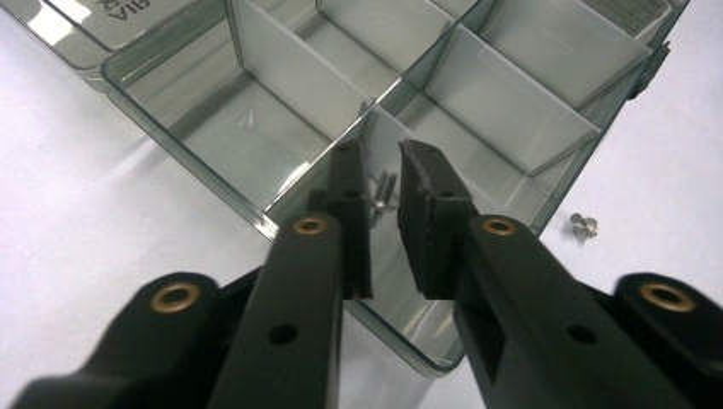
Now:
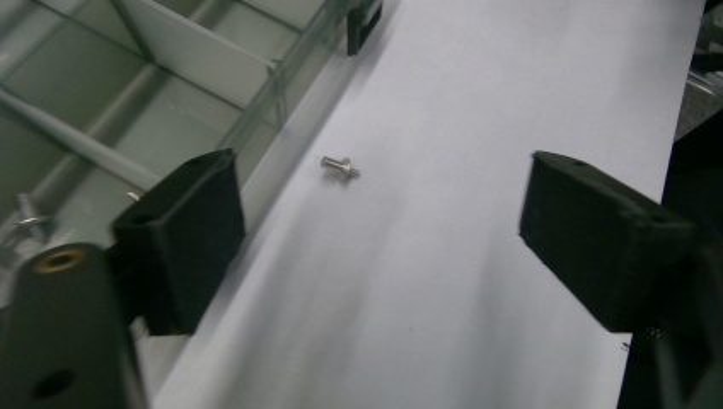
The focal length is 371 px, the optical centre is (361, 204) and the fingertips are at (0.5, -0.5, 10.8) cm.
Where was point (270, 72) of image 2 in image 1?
[587, 135]
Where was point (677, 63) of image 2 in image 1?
out of view
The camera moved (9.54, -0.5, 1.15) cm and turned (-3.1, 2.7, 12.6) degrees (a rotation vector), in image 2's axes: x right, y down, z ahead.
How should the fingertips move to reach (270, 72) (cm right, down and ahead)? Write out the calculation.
In image 1: (587, 135)
Lens distortion: small
With the camera's turn undone = (587, 135) rotated by (3.1, -2.7, -12.6) degrees = (545, 71)
Shift in x = 545 - 270 = 275 px
Pixels from centre = 545 - 361 = 184 px
Depth = (focal length × move right - pixels from centre × move ahead) / shift = (371 × 9.54 - 184 × 1.15) / 275 = (3539.34 - 211.6) / 275 = 3327.74 / 275 = 12.1 cm
Right of the camera = (x - centre x) × depth / focal length = (270 - 361) × 12.1 / 371 = -3.0 cm
Down from the camera = (y - centre y) × depth / focal length = (72 - 204) × 12.1 / 371 = -4.3 cm
Offset = (right, down, depth) - fingertips = (-3.0, -4.3, 12.1) - (0.5, -0.5, 10.8) = (-3.5, -3.8, 1.3) cm
If I closed now, would that point be between the fingertips? no
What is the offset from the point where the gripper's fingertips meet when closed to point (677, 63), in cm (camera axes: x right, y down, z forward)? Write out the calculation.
In image 1: out of view, so can't triangulate
Depth ≈ 20.3 cm
Right of the camera ≈ 17.5 cm
Down from the camera ≈ -7.8 cm
Offset = (right, down, depth) - fingertips = (17.5, -7.8, 20.3) - (0.5, -0.5, 10.8) = (17.0, -7.3, 9.5) cm
If I closed now, would that point be between the fingertips? no
